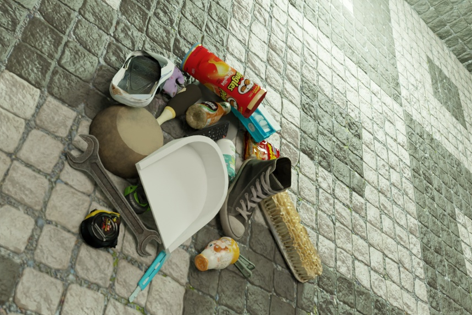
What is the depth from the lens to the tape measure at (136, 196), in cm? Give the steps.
Edge pixels: (129, 185), (143, 213)
Real span across the view ≈ 6.3 cm
Apparent span = √((143 − 129)² + (213 − 185)²) = 31 px
Focal length ≈ 500 px
Distance from the camera = focal length × real span / apparent span = 500 × 6.3 / 31 = 101.6 cm
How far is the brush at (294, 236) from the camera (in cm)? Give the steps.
Edge pixels: (272, 195), (312, 279)
Real span across the view ≈ 23.8 cm
Apparent span = √((312 − 272)² + (279 − 195)²) = 93 px
Distance from the camera = focal length × real span / apparent span = 500 × 23.8 / 93 = 128.0 cm
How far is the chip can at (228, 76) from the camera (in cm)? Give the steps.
Edge pixels: (187, 52), (259, 106)
Real span across the view ≈ 22.6 cm
Apparent span = √((259 − 187)² + (106 − 52)²) = 90 px
Distance from the camera = focal length × real span / apparent span = 500 × 22.6 / 90 = 125.6 cm
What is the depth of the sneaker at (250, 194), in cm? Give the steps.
Edge pixels: (289, 158), (221, 226)
Real span across the view ≈ 22.6 cm
Apparent span = √((289 − 221)² + (226 − 158)²) = 96 px
Distance from the camera = focal length × real span / apparent span = 500 × 22.6 / 96 = 117.7 cm
